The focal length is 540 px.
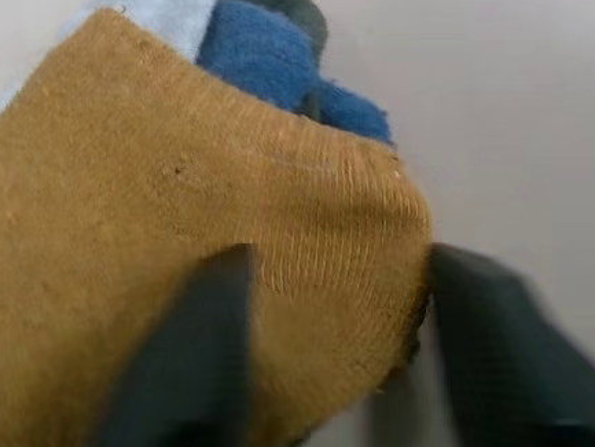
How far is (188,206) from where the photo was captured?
10.7cm

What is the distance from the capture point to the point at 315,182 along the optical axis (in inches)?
4.24

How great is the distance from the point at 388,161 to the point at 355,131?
0.025 metres

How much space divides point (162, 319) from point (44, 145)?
0.055 m

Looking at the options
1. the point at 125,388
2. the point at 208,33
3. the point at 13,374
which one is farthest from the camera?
the point at 208,33

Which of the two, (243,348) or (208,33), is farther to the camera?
(208,33)

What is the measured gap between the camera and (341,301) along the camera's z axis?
0.099m

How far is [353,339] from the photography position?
0.096m

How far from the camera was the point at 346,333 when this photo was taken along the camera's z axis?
0.318 feet

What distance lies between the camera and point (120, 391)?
6.6 cm

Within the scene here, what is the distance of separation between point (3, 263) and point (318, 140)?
0.210 feet

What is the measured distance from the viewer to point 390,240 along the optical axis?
103 millimetres

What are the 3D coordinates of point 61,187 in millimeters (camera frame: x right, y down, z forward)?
(-47, -7, 107)

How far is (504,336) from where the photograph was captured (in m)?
0.074

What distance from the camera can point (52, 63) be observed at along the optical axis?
0.120m

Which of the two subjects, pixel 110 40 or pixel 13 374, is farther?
pixel 110 40

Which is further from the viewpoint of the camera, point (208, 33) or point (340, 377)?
point (208, 33)

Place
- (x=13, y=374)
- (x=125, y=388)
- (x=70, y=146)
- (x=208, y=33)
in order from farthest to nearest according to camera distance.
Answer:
1. (x=208, y=33)
2. (x=70, y=146)
3. (x=13, y=374)
4. (x=125, y=388)

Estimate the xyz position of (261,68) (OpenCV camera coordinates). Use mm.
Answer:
(-9, -38, 132)

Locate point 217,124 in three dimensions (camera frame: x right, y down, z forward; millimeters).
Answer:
(-17, -20, 113)

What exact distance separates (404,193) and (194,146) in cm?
4.3
